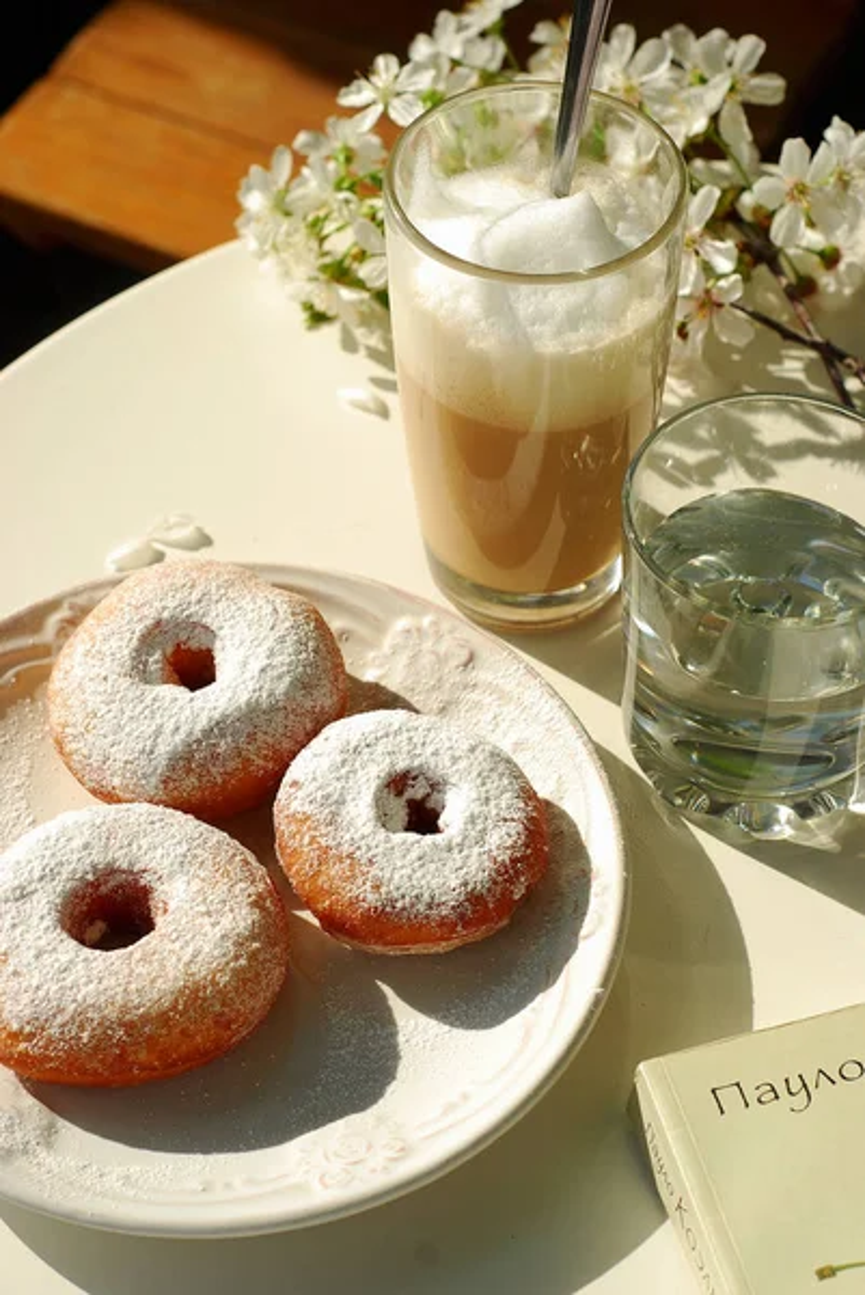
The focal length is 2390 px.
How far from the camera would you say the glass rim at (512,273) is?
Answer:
613 millimeters.
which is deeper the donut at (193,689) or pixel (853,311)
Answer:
Pixel (853,311).
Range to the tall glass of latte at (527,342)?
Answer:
629 millimeters.
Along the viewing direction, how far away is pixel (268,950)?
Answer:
588 millimeters.
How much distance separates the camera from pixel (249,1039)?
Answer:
592 millimeters.
